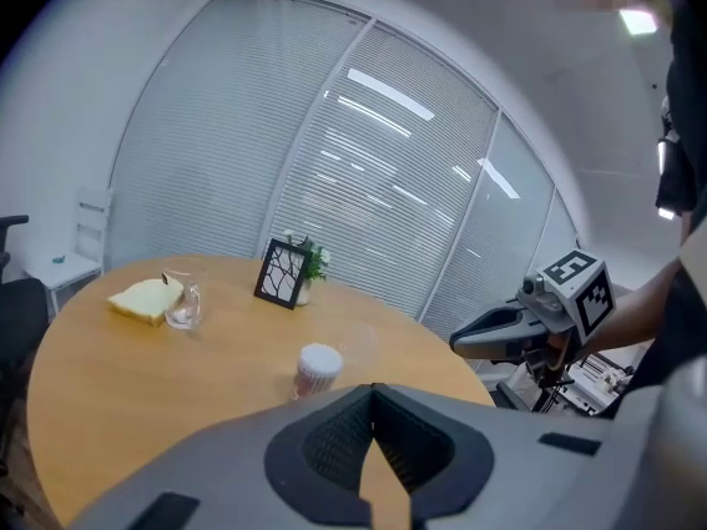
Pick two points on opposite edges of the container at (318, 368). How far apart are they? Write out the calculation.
Physical size ≈ 4.3 cm
Edge pixels: (297, 368), (334, 378)
Apparent size = √((334 - 297)² + (378 - 368)²) = 38 px
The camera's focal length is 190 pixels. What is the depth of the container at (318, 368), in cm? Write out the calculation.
Depth = focal length × physical size / apparent size = 190 × 4.3 / 38 = 21.5 cm
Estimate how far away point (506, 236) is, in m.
1.287
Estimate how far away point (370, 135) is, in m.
0.845
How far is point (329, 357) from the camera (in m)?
0.223
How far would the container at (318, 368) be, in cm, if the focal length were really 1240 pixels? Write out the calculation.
Depth = focal length × physical size / apparent size = 1240 × 4.3 / 38 = 140.3 cm
